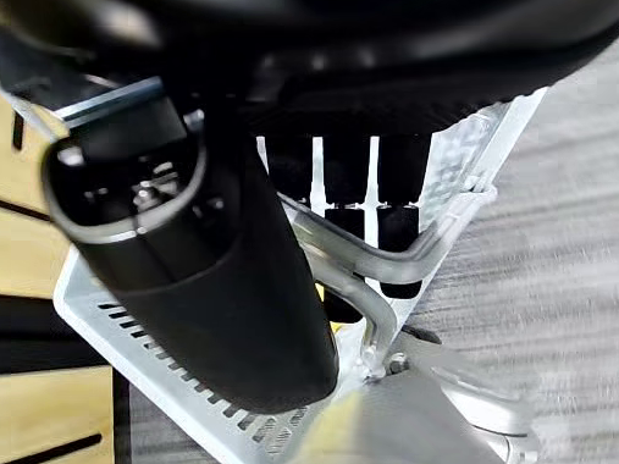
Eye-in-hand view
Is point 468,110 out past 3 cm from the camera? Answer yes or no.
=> Yes.
